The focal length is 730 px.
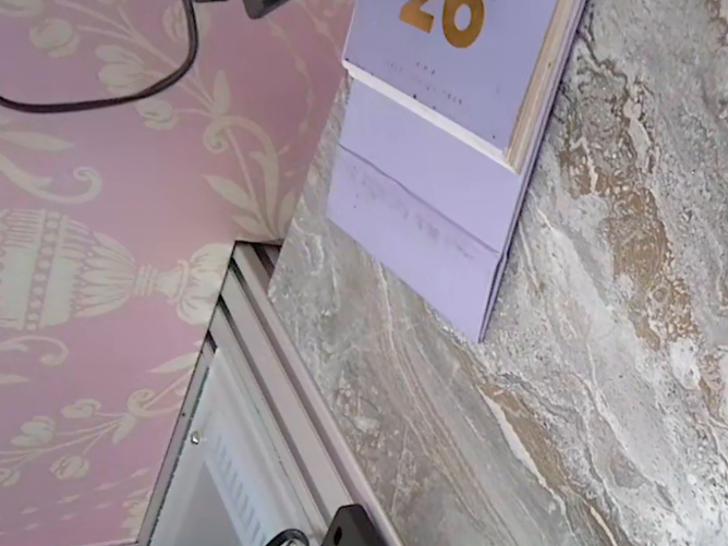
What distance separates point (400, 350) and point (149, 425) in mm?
306

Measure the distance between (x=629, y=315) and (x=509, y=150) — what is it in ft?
0.29

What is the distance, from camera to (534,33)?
307 mm

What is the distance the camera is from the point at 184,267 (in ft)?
1.85

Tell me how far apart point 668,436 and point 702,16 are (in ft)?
0.46

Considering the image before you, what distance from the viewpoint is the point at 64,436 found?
606 millimetres

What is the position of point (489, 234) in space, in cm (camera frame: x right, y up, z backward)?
(5.5, 1.6, -32.4)

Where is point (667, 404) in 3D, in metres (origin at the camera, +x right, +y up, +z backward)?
(0.106, -0.043, -0.243)

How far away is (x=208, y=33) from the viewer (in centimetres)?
48.3

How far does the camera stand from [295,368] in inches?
19.02

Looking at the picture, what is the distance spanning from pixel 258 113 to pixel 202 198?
6.5cm

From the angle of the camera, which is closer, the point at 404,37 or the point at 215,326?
the point at 404,37

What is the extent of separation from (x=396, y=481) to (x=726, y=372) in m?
0.20

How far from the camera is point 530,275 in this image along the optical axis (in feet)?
1.01

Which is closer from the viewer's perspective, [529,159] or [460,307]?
[529,159]

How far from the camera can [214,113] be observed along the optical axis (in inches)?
20.09

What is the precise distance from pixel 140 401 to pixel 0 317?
0.11 m

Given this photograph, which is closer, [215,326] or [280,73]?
[280,73]

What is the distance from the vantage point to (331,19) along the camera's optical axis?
502 millimetres

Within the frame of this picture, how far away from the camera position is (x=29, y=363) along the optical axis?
0.56 meters

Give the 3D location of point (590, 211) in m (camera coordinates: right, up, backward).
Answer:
(0.088, 0.023, -0.282)

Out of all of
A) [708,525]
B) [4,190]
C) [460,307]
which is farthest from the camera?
[4,190]

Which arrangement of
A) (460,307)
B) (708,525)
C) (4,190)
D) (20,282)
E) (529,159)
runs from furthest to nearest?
(20,282), (4,190), (460,307), (529,159), (708,525)
